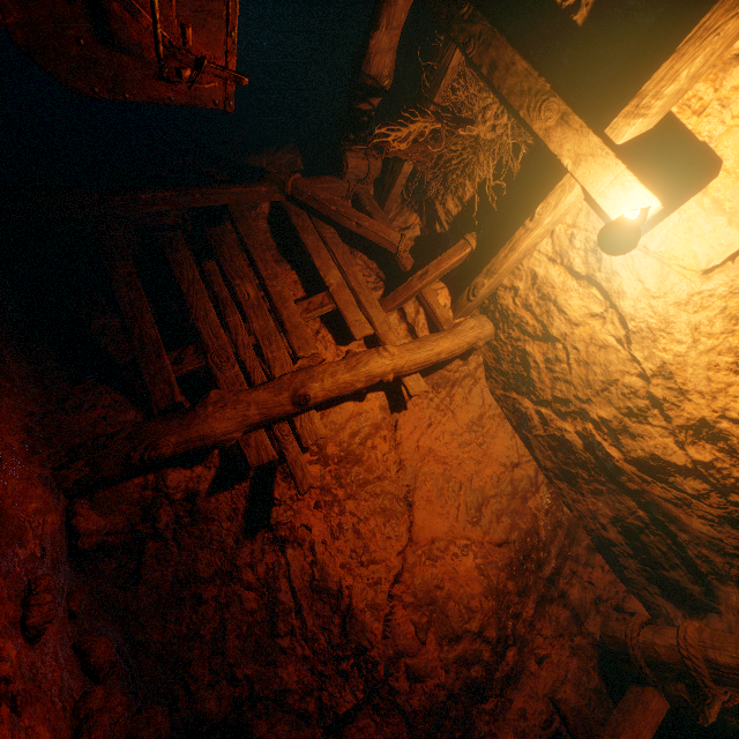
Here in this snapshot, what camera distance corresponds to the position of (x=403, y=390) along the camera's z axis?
4422 mm

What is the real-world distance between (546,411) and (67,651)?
4.47 metres

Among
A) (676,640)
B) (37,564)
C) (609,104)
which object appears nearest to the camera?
(37,564)

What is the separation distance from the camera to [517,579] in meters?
3.87

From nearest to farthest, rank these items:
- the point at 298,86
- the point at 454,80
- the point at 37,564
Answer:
the point at 37,564, the point at 454,80, the point at 298,86

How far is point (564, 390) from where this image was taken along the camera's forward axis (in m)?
4.05

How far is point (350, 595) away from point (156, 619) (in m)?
1.52

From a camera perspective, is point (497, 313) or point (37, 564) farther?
point (497, 313)

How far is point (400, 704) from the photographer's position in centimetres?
299

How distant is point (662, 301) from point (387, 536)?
3167mm

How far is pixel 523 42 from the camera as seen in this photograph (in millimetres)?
3367

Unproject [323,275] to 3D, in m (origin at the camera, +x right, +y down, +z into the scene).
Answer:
(-0.53, -1.10, 4.31)

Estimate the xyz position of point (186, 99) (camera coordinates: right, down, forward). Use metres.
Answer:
(-1.01, -1.49, 2.04)

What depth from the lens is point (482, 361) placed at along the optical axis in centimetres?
486

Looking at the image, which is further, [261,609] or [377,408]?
[377,408]

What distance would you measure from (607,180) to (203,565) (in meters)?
4.38

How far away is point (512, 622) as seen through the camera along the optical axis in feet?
11.9

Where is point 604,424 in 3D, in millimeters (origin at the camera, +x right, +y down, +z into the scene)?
(2351, 549, 3697)

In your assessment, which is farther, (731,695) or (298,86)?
(298,86)

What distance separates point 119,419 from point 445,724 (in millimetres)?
3650

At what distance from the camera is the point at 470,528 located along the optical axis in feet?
13.1

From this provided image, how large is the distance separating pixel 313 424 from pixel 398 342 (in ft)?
4.67

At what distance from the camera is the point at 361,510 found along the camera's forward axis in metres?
3.66
